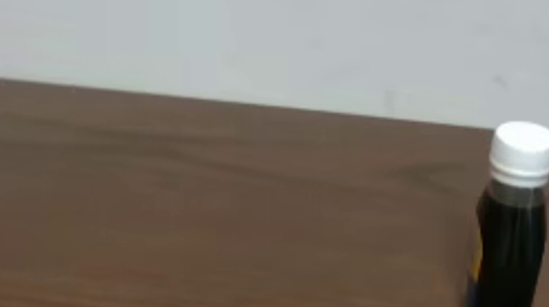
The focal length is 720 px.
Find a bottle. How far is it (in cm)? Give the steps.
Position in the image: (503, 272)
Edges: (477, 230), (543, 240)
Span in pixels = √((543 - 477)² + (240 - 230)²) = 67 px
True span ≈ 3.1 cm
Depth = focal length × true span / span in pixels = 720 × 3.1 / 67 = 33.3 cm
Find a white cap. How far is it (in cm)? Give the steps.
Position in the image: (523, 142)
Edges: (523, 122), (523, 186)
Span in pixels = 186 - 122 = 64 px
True span ≈ 2.9 cm
Depth = focal length × true span / span in pixels = 720 × 2.9 / 64 = 32.6 cm
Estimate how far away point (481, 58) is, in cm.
56.1
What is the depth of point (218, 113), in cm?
60.7
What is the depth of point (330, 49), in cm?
57.8
